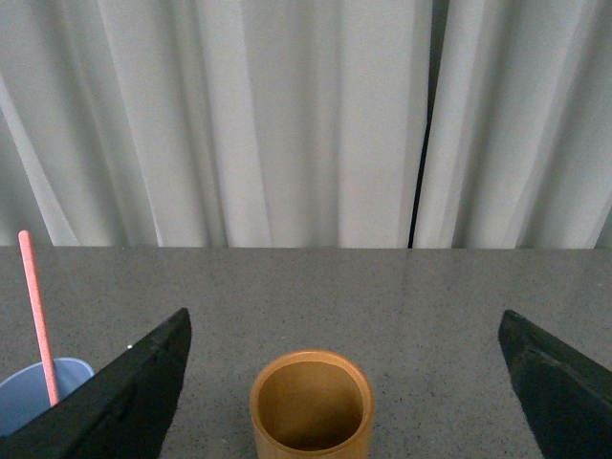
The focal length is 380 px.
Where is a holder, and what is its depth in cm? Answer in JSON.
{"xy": [313, 406], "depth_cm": 30.8}
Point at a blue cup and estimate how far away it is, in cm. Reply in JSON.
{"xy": [38, 390], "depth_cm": 30.8}
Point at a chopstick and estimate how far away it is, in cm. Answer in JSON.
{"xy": [37, 310], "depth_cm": 29.8}
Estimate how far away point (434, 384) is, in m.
0.408
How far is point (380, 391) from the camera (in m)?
0.403
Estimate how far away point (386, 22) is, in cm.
47.2
